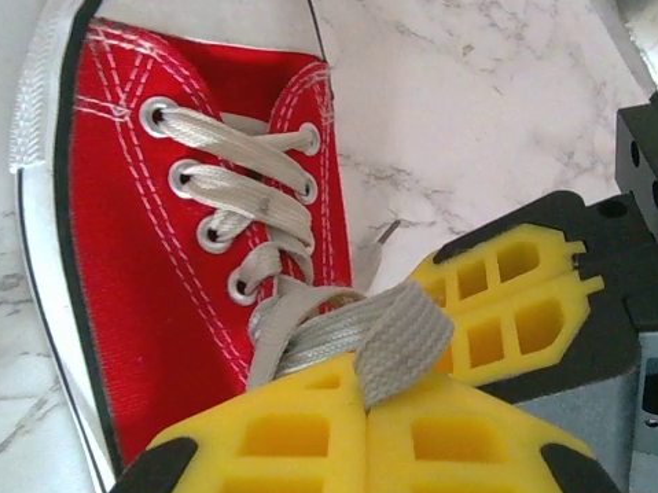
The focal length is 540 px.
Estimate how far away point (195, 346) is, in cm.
13.3
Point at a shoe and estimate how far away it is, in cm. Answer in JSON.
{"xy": [175, 158], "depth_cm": 13.4}
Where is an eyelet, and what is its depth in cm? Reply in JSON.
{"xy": [150, 110], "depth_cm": 13.1}
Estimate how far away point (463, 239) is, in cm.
13.7
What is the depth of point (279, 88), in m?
0.155
